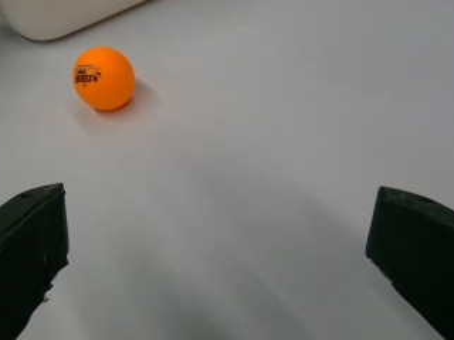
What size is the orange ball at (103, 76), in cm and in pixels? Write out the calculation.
Physical span ≈ 3.9 cm
Opposite edges: (103, 47), (103, 109)
Span in the image = 109 - 47 = 62 px
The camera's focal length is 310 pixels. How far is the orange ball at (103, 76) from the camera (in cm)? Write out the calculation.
Distance from the camera = focal length · physical span / span in the image = 310 · 3.9 / 62 = 19.5 cm
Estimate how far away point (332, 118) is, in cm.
19.2
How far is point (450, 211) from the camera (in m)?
0.073
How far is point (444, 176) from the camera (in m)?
0.159
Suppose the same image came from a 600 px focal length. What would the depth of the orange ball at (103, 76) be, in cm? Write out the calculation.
Distance from the camera = focal length · physical span / span in the image = 600 · 3.9 / 62 = 37.7 cm
